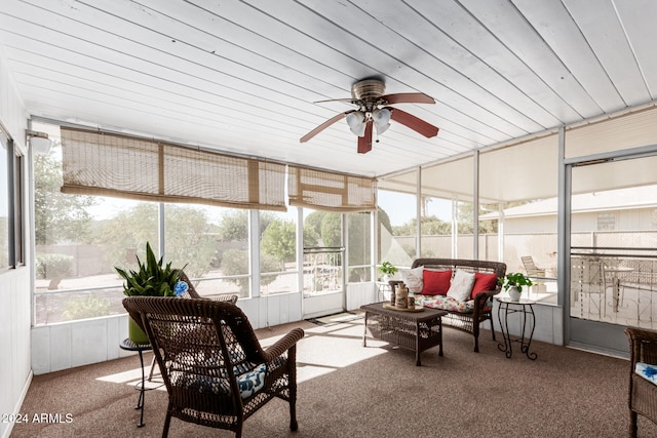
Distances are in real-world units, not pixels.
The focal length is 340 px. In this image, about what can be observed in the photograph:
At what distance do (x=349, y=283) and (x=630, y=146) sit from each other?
13.8ft

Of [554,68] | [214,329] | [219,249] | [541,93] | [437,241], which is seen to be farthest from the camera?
[437,241]

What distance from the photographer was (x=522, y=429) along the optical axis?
7.36ft

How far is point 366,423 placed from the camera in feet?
7.69

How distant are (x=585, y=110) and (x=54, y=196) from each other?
533 centimetres

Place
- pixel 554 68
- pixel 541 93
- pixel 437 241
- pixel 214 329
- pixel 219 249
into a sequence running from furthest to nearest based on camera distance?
pixel 437 241
pixel 219 249
pixel 541 93
pixel 554 68
pixel 214 329

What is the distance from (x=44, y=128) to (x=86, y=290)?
1710 millimetres

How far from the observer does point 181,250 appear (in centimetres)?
422

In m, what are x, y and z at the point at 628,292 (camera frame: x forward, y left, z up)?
(3.45, -3.02, -0.74)

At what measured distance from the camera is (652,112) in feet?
10.6

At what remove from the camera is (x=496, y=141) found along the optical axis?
4.35 meters

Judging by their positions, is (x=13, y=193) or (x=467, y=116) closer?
(x=13, y=193)

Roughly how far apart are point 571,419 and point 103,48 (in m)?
3.95

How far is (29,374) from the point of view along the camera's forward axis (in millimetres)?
3062

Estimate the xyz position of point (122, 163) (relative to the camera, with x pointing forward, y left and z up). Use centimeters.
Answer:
(370, 222, 60)

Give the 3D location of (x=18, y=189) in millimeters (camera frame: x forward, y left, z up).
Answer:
(2904, 2620, 252)

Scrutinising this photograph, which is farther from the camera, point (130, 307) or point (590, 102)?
point (590, 102)

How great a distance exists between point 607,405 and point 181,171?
15.0 feet

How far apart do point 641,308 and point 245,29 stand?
14.1 feet

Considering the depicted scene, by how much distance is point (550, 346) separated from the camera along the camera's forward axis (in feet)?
12.6

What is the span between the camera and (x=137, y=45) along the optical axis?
2.15 metres

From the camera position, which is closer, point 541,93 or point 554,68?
point 554,68

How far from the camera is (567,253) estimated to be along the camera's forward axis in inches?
151
